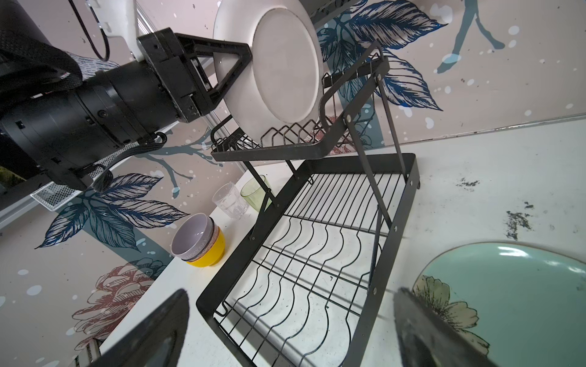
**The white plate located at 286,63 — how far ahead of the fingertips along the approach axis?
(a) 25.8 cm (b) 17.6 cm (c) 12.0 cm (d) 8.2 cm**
(a)

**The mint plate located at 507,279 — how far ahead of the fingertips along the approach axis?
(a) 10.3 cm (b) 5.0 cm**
(a)

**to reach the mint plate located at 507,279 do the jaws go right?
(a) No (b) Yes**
(b)

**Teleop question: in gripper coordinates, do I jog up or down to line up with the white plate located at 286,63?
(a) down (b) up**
(b)

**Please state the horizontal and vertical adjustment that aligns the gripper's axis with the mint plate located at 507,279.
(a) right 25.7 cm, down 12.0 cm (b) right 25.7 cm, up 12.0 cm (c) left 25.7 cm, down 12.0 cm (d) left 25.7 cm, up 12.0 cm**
(a)

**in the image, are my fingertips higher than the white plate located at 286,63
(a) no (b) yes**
(a)

